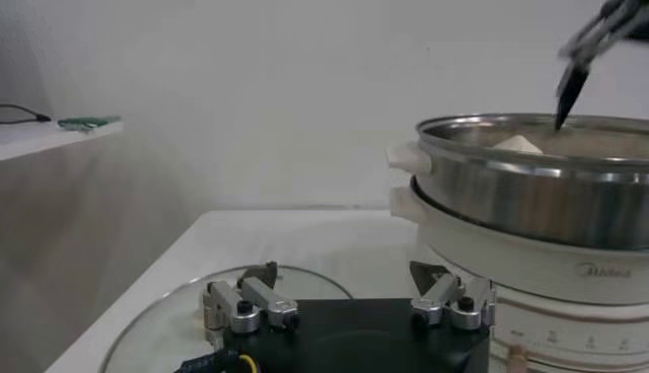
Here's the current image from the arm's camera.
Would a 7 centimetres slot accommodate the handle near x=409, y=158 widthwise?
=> Yes
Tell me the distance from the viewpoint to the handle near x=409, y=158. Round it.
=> 37 centimetres
